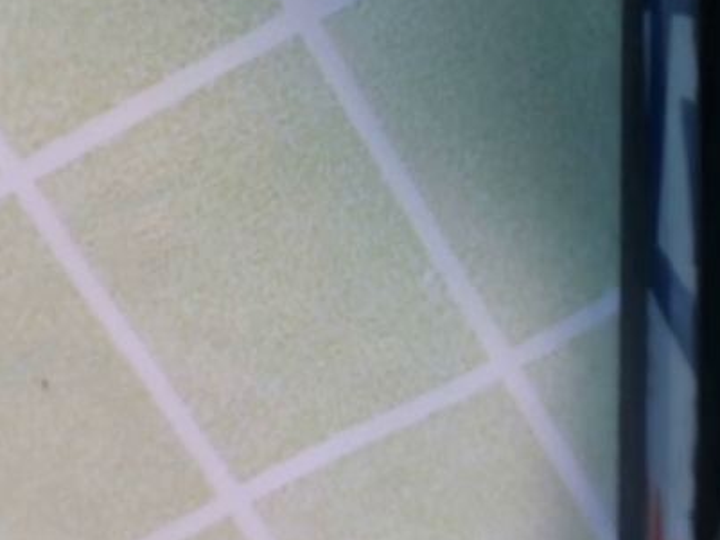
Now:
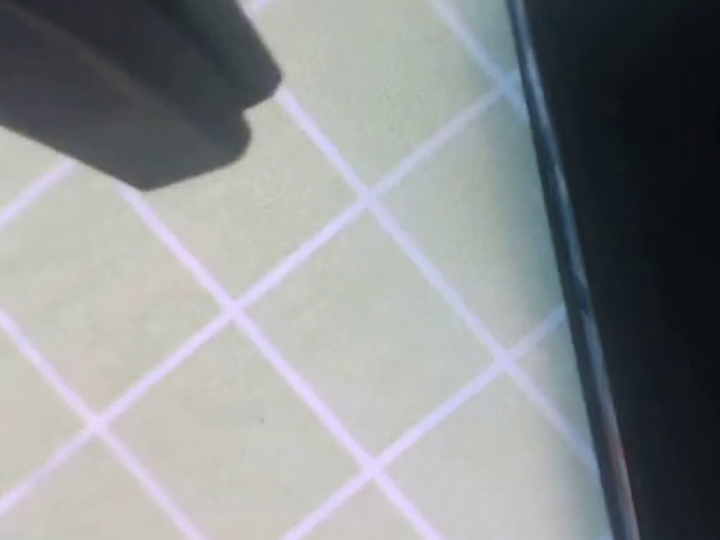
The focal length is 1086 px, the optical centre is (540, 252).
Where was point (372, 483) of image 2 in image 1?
[239, 517]
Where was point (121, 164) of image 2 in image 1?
moved
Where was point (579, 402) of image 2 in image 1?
[617, 454]
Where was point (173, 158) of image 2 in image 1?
moved
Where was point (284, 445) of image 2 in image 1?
[94, 430]
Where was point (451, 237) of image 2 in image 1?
[451, 130]
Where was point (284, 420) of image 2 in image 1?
[99, 389]
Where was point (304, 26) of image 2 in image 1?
out of view
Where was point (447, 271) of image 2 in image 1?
[433, 190]
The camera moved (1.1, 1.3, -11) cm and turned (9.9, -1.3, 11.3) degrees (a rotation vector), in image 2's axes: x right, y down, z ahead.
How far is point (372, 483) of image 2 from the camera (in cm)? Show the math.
Same point in image 1: (239, 517)
Lens distortion: small
With the camera's turn undone = (239, 517) rotated by (-9.9, 1.3, -11.3) degrees = (327, 780)
Parallax in y = 780 − 483 = 297 px
Pixels from centre = 780 − 252 = 528 px
Depth = (focal length × move down − pixels from centre × move ahead) ÷ parallax = (1086 × 1.3 − 528 × (-11)) ÷ 297 = (1411.8 − (-5808)) ÷ 297 = 7219.8 ÷ 297 = 24.3 cm
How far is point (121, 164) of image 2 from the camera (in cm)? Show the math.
Same point in image 1: it moved, so can't triangulate
Depth ≈ 13.0 cm
